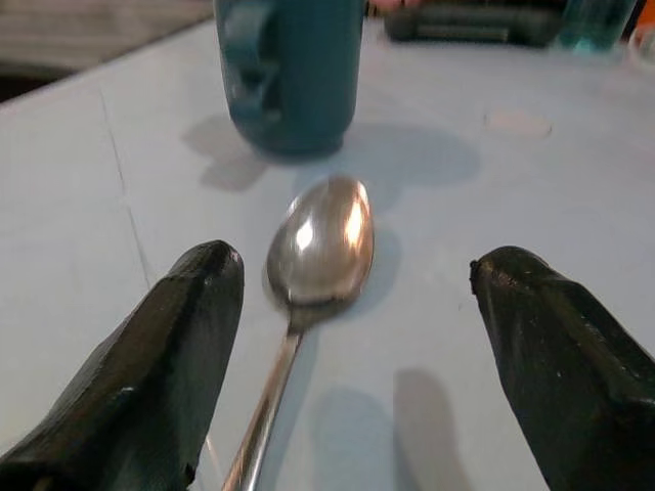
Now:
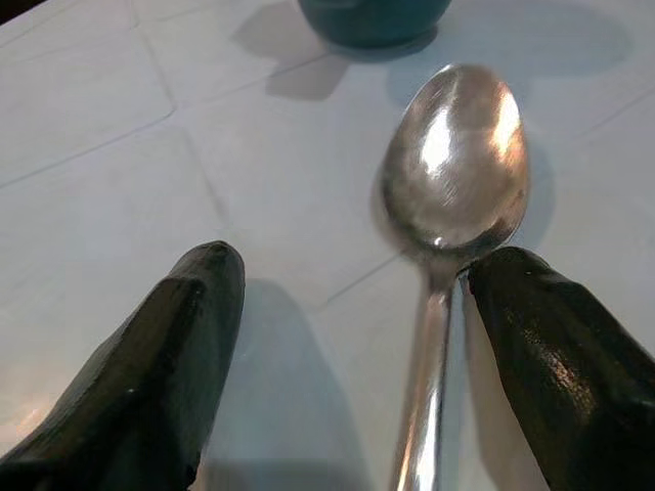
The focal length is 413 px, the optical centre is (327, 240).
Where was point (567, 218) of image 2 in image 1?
[402, 288]
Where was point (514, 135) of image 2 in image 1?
[362, 228]
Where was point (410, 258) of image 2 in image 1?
[281, 313]
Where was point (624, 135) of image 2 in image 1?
[457, 231]
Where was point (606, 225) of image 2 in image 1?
[428, 294]
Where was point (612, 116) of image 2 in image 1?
[452, 217]
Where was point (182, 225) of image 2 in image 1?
[114, 282]
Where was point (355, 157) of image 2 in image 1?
[259, 237]
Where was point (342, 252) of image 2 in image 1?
hidden
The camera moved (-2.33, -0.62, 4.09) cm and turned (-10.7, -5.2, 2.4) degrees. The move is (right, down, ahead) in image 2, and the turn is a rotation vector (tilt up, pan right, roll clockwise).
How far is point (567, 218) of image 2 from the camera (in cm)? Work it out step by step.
Same point in image 1: (402, 288)
Lens distortion: small
With the camera's turn undone = (402, 288) rotated by (10.7, 5.2, -2.4) degrees = (442, 207)
Parallax in x = 442 − 567 = -125 px
Pixels from centre = 442 − 327 = 115 px
Depth = (focal length × move right − pixels from centre × move ahead) / parallax = (413 × (-2.33) − 115 × 4.09) / (-125) = (-962.29 − 470.35) / (-125) = -1432.64 / (-125) = 11.5 cm
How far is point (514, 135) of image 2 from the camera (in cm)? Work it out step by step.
Same point in image 1: (362, 228)
Lens distortion: small
With the camera's turn undone = (362, 228) rotated by (10.7, 5.2, -2.4) degrees = (399, 146)
Parallax in x = 399 − 514 = -115 px
Pixels from centre = 399 − 327 = 72 px
Depth = (focal length × move right − pixels from centre × move ahead) / parallax = (413 × (-2.33) − 72 × 4.09) / (-115) = (-962.29 − 294.48) / (-115) = -1256.77 / (-115) = 10.9 cm
